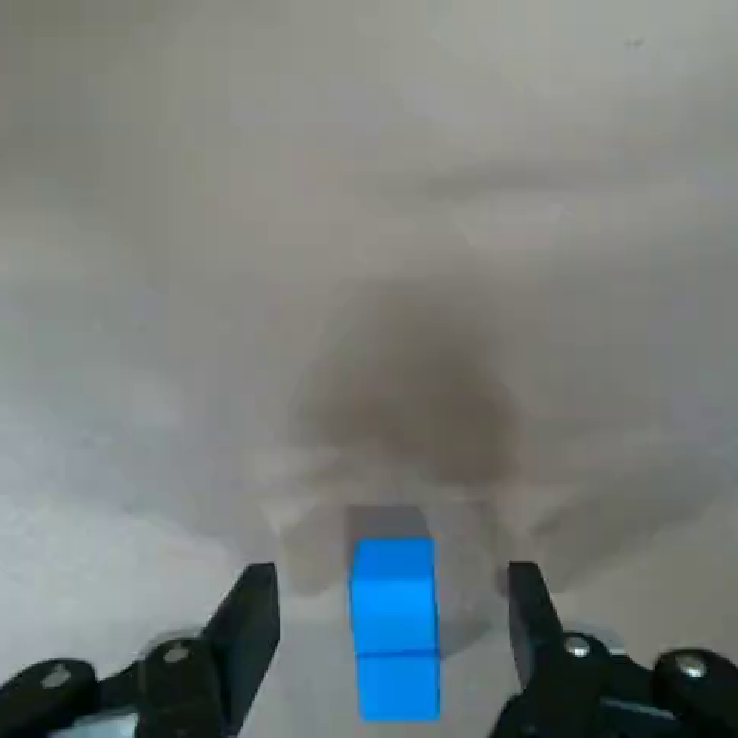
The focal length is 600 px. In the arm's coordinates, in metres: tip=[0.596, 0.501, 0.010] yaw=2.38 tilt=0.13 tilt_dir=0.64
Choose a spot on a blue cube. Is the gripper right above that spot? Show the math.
Blue cube: pixel (394, 631)
Spot straight below the gripper: (396, 580)
Gap right in the image: about 0.001 m
Gap up in the image: about -0.002 m
Image right, in the arm's axes = (cos(yaw), sin(yaw)) = (cos(2.38), sin(2.38)) = (-0.724, 0.690)
Image up, in the arm's axes = (-sin(yaw), cos(yaw)) = (-0.690, -0.724)
Move = gap right * image right + gap up * image up = 0.001 * (-0.724, 0.690) + (-0.002) * (-0.690, -0.724) = (0.001, 0.002) m
Target = tip + move = (0.596, 0.501) + (0.001, 0.002) = (0.597, 0.503) m
Distance to move = sqrt(0.001^2 + 0.002^2) = 0.002 m
Lined up (within 0.02 m)? 0.002 < 0.02, so yes
